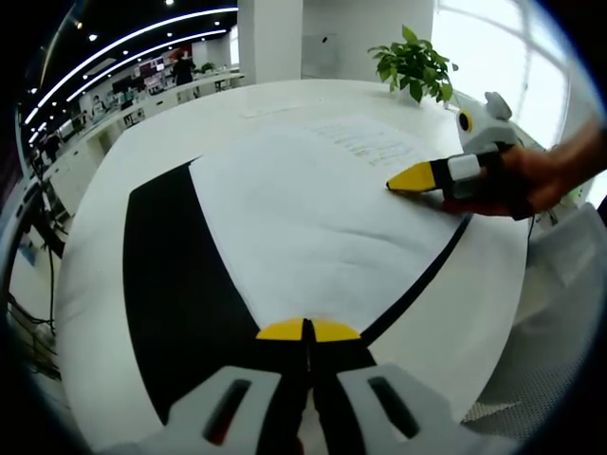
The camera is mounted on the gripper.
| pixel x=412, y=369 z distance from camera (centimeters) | 9.6 |
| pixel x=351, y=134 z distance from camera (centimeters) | 30.7 |
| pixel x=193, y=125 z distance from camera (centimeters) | 39.2 |
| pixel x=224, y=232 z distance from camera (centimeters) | 16.9 |
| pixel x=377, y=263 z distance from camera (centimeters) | 14.6 |
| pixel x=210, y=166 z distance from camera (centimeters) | 24.7 |
